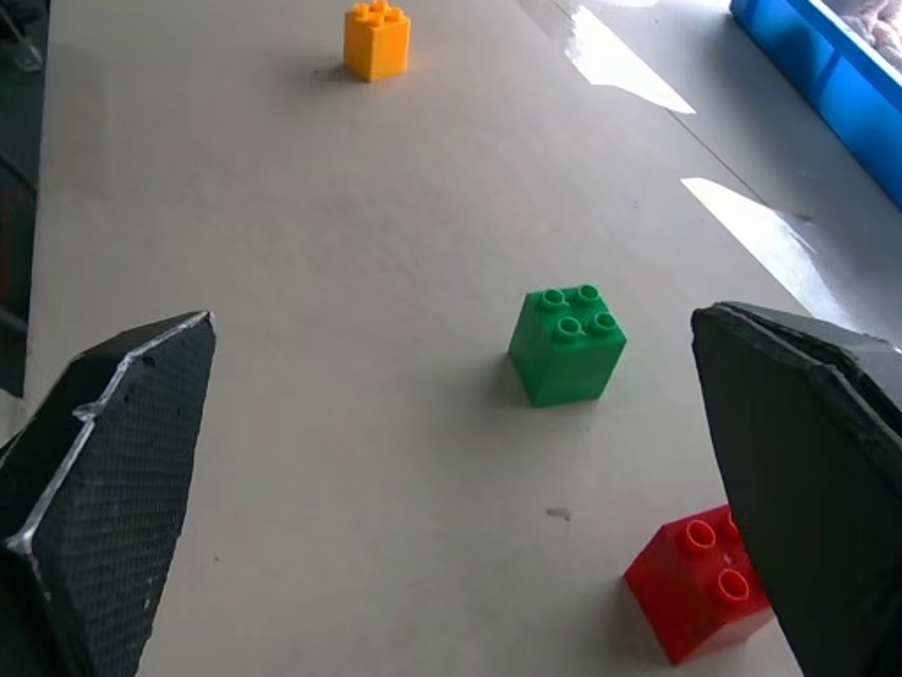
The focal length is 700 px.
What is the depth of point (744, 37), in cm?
53.5
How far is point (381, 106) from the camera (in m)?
0.408
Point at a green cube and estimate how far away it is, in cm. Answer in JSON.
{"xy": [564, 344], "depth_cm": 24.8}
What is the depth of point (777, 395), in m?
0.077
